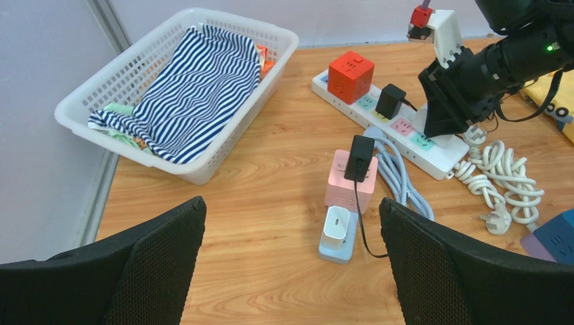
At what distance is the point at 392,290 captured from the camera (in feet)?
1.245

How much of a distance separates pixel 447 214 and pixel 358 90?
252mm

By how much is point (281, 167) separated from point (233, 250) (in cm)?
15.7

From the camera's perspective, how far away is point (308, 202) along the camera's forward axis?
45.5 cm

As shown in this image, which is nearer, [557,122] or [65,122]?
[65,122]

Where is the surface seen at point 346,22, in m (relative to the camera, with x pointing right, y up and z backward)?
(0.128, 0.335, -0.678)

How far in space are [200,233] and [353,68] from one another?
438 millimetres

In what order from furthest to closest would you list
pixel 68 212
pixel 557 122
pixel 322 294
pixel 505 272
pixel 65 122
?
pixel 557 122, pixel 68 212, pixel 65 122, pixel 322 294, pixel 505 272

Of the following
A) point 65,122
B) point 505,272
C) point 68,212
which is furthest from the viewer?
point 68,212

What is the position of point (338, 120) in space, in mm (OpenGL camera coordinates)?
(87, 85, -554)

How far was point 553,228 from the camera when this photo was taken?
1.182 ft

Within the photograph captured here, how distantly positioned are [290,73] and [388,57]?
23.3 cm

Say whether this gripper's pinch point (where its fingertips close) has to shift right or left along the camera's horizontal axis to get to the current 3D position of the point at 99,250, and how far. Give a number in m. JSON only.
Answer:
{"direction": "left", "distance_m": 0.052}

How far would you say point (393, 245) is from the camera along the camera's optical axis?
127 millimetres

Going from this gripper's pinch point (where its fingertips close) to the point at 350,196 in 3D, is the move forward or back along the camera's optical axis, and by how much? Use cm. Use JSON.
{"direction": "forward", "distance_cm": 23.2}

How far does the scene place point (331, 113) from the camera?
0.565 metres

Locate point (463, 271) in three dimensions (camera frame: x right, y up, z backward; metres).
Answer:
(0.044, -0.027, -0.074)

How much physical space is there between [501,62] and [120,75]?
0.559m

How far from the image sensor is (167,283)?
0.105 m

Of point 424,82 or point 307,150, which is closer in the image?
point 424,82

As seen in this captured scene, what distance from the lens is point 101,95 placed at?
1.567 feet

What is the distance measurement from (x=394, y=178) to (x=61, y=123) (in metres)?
0.494

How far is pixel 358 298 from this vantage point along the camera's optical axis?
0.375 meters

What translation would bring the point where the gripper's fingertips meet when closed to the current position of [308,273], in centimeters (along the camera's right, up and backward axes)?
(2.2, -12.8, -24.4)

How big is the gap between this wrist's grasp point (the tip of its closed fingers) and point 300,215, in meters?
0.299

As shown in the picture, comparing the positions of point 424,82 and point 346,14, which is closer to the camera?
point 424,82

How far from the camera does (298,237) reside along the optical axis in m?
0.423
